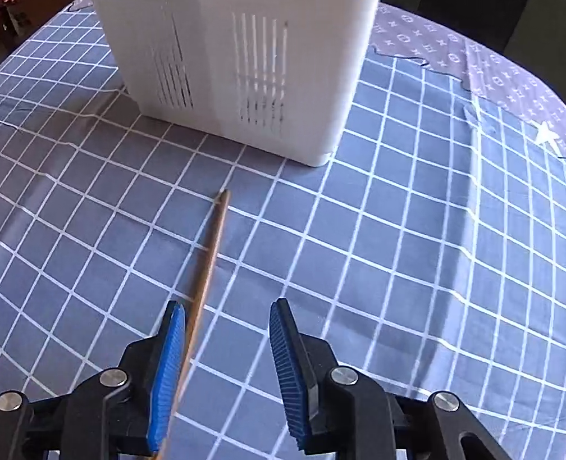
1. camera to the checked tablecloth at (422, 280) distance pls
Somewhere near 7 inches.
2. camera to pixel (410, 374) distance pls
Somewhere near 6 inches.
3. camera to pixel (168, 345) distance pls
Somewhere near 4 inches.
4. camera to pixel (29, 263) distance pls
Somewhere near 6 inches.
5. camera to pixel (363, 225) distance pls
Somewhere near 7 inches.
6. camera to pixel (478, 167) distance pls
Somewhere near 8 inches.
